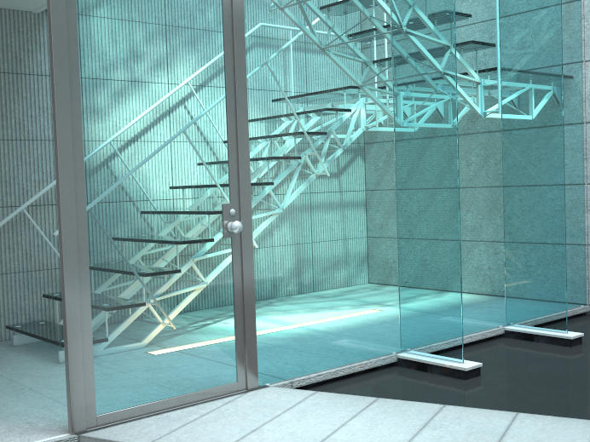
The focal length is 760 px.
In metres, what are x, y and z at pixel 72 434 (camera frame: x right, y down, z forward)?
(-0.80, 0.77, 2.69)

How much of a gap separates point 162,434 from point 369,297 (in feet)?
4.62

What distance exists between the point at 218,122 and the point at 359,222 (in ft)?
3.08

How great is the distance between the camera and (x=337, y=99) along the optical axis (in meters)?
3.57

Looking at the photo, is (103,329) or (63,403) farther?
(63,403)

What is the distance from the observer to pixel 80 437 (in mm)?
2680

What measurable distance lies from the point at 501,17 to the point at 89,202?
9.19ft

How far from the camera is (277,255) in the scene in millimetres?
3334

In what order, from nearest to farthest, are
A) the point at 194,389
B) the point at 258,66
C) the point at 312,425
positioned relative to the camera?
1. the point at 312,425
2. the point at 194,389
3. the point at 258,66

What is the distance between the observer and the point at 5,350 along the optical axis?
165 inches

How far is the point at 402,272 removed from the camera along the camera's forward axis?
152 inches

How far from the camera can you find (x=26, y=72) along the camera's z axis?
4.56m

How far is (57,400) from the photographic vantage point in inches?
124

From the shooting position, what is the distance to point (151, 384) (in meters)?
2.92

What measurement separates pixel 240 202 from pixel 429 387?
1.20 metres

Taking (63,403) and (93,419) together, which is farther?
(63,403)

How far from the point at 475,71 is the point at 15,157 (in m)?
2.75

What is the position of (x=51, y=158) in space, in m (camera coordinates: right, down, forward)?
(-1.53, -0.39, 4.67)

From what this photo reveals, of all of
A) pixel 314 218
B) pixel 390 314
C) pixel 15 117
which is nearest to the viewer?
pixel 314 218

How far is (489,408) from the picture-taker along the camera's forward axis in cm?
309

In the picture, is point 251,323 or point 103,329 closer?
point 103,329

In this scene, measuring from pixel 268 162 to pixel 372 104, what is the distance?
0.73 metres

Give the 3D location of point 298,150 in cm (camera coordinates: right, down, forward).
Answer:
(2, -32, 341)
